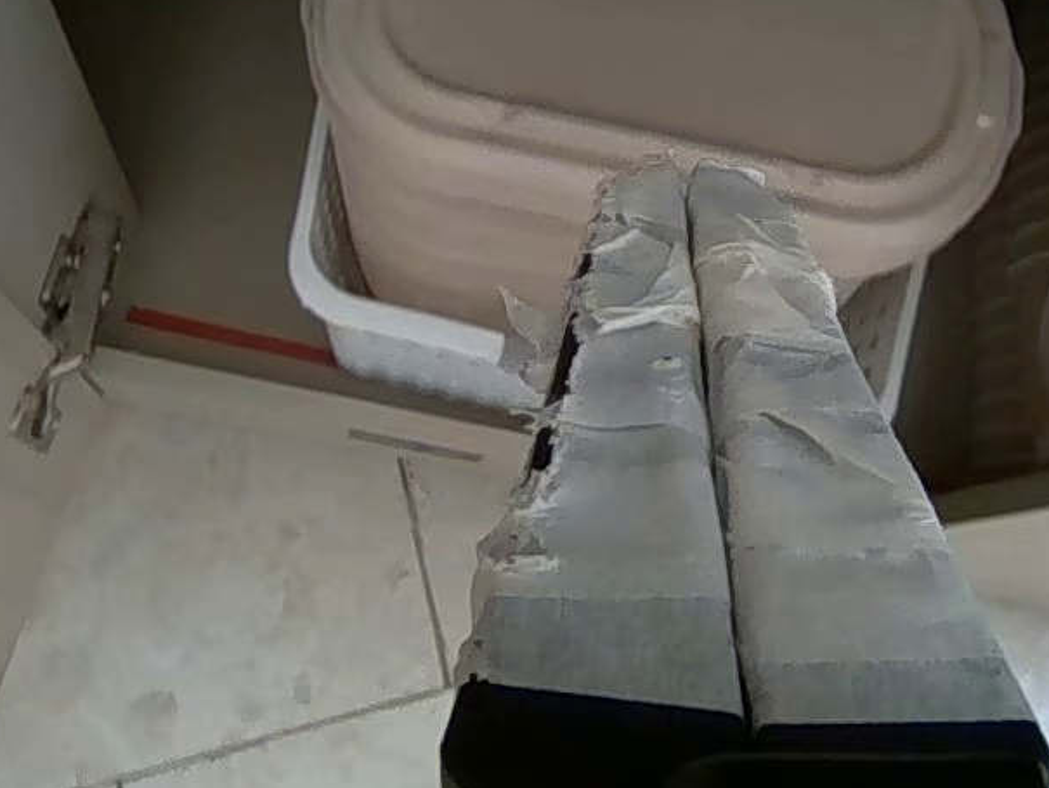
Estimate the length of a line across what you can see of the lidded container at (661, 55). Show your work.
Actual size ≈ 22.7 cm
Opposite edges: (318, 95), (1004, 17)
Apparent size = sqrt((1004 - 318)^2 + (95 - 17)^2) = 690 px
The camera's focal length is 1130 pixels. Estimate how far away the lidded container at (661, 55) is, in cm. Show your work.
Distance = focal length * actual size / apparent size = 1130 * 22.7 / 690 = 37.2 cm
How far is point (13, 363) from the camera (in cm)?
44.6
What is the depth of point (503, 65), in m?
0.35
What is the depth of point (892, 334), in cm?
48.4
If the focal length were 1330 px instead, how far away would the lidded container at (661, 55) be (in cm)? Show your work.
Distance = focal length * actual size / apparent size = 1330 * 22.7 / 690 = 43.8 cm
